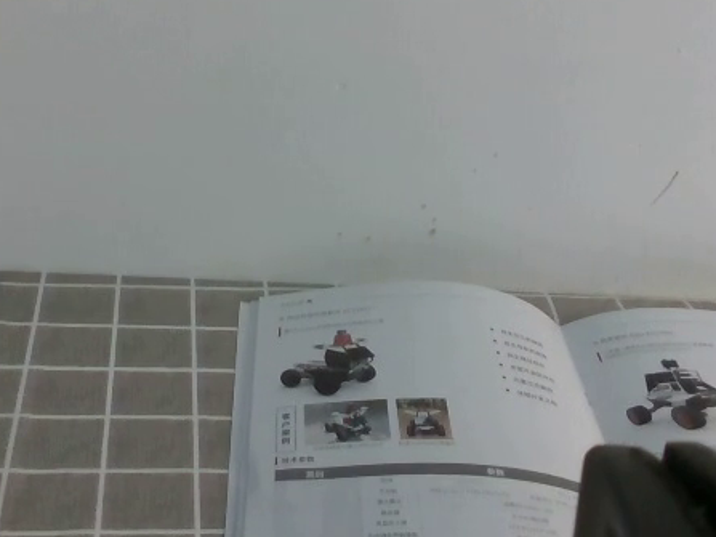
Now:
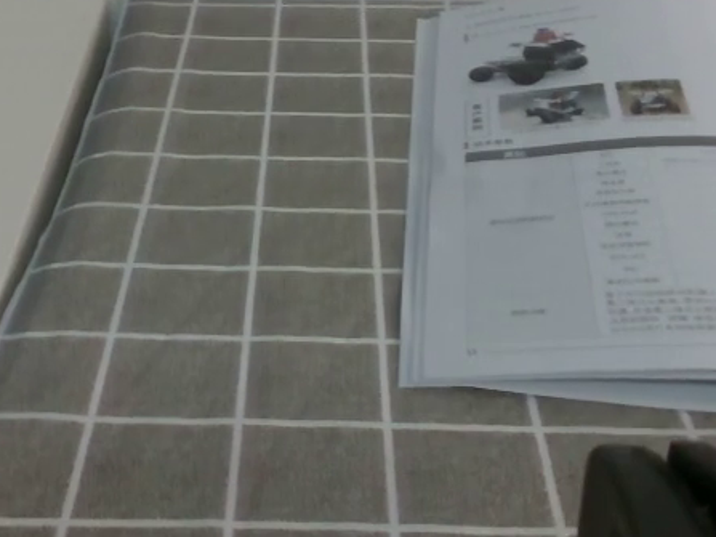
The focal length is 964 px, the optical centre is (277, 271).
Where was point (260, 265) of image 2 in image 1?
out of view
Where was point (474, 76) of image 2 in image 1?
[285, 380]
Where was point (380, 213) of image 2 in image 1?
[202, 534]
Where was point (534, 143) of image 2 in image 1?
[330, 463]
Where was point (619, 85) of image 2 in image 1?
[398, 403]
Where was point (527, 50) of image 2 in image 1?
[328, 354]
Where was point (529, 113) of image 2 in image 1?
[327, 428]
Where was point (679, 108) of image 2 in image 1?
[444, 431]
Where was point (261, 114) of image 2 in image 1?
[102, 418]
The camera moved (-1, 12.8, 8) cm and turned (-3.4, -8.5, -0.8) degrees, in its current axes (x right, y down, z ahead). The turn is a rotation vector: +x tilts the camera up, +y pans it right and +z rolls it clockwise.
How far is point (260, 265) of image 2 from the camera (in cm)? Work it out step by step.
Same point in image 1: out of view, so can't triangulate
Depth by eye ≈ 39.1 cm
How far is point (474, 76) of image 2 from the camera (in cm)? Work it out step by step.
Same point in image 1: (285, 380)
Lens distortion: small
Corrected for the turn = (285, 380) rotated by (3.4, 8.5, 0.8) degrees = (428, 324)
Disparity in y = 324 - 76 = 248 px
Pixels from centre = 324 - 271 = 53 px
Depth = (focal length * move down - pixels from centre * move ahead) / disparity = (964 * 12.8 - 53 * 8) / 248 = (12339.2 - 424) / 248 = 11915.2 / 248 = 48.0 cm
